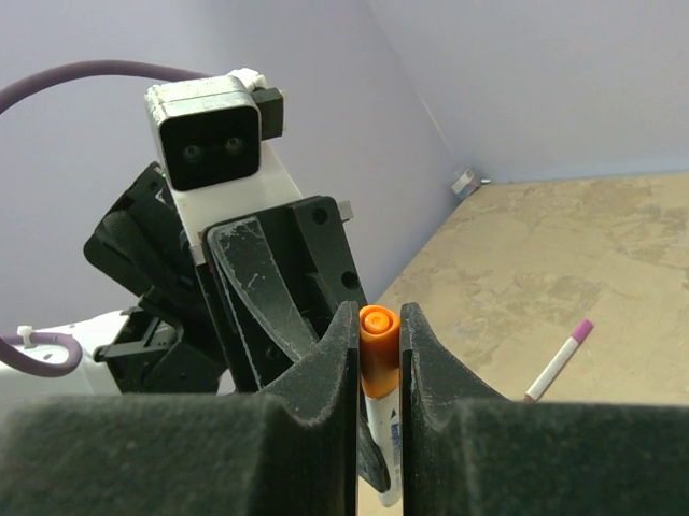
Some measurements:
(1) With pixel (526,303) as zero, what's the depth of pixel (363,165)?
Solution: 262 mm more distance.
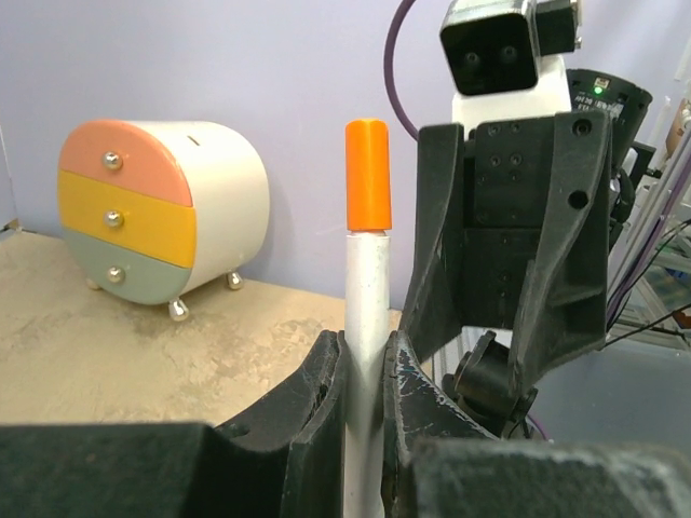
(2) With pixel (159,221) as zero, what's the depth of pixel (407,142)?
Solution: 104 mm more distance.
